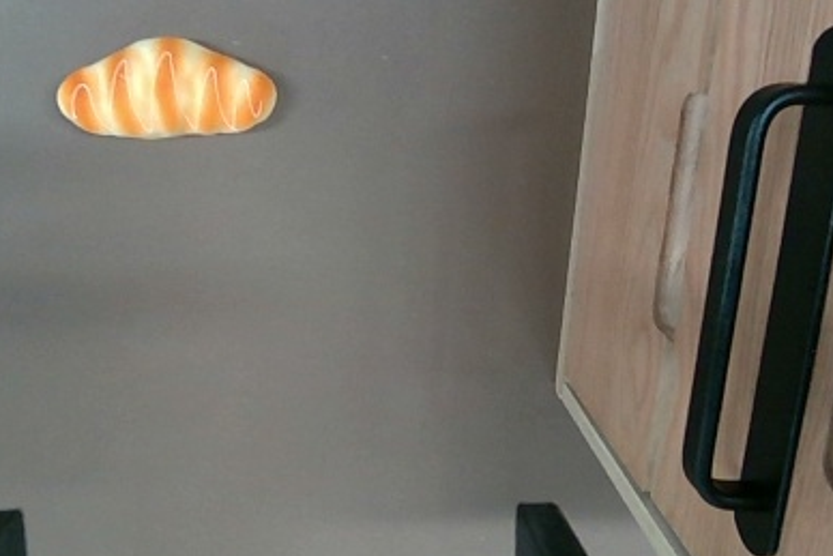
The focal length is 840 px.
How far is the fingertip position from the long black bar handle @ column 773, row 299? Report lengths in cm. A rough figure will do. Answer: 25cm.
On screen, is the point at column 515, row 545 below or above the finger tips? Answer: Below.
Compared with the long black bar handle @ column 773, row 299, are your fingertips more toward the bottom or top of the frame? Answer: Bottom.
